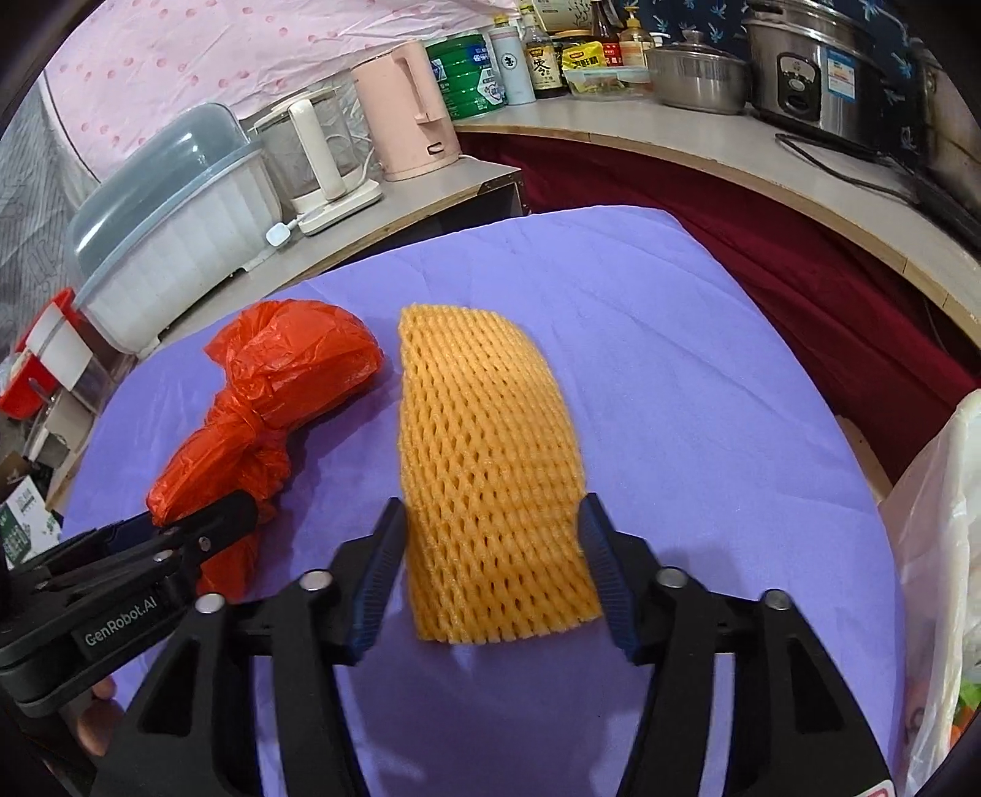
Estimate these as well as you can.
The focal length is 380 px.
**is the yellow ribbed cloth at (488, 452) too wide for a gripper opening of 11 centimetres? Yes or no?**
no

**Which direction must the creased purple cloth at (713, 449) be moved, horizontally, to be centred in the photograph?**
left

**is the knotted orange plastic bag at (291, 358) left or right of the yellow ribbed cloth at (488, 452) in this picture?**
left

